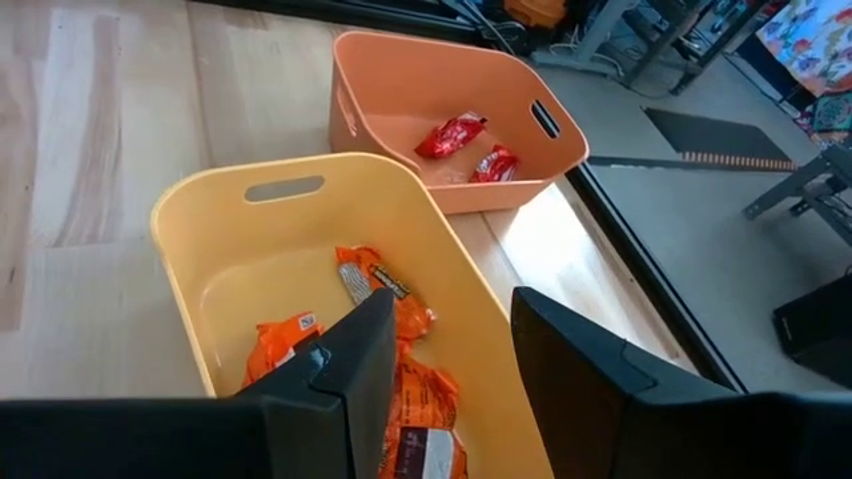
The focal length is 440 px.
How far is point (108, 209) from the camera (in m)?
0.265
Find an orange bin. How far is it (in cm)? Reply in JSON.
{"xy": [409, 81], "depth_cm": 39.7}
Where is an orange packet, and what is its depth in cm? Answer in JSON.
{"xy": [282, 337], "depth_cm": 21.8}
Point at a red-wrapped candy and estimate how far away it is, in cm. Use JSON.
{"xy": [447, 139], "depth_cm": 39.8}
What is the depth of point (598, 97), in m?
2.714
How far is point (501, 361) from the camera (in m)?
0.229
